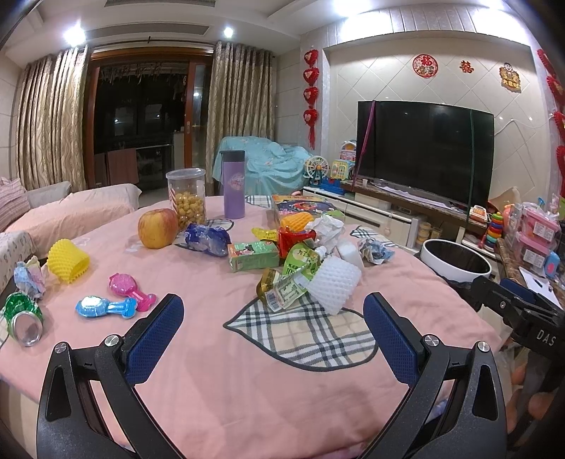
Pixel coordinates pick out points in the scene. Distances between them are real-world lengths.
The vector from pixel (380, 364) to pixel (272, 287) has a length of 0.17 m.
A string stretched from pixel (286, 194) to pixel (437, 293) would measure 1.91 m.
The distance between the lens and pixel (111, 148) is 2.62 m.
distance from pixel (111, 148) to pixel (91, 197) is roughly 2.04 m
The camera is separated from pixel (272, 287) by 0.28 m.
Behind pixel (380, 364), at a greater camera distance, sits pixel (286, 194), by 1.95 m.
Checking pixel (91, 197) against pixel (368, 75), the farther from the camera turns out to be pixel (368, 75).
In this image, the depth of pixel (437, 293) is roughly 0.30 m.
